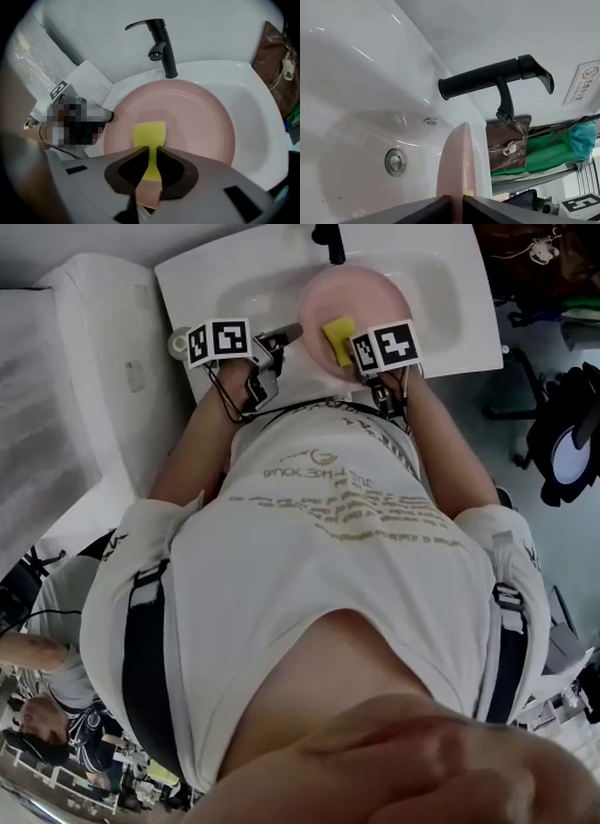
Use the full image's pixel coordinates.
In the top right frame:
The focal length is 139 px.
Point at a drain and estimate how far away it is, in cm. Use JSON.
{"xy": [396, 162], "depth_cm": 28.7}
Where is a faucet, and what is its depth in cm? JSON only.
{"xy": [499, 79], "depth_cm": 22.4}
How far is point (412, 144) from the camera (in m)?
0.340
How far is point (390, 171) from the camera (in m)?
0.269
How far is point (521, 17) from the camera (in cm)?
21.6
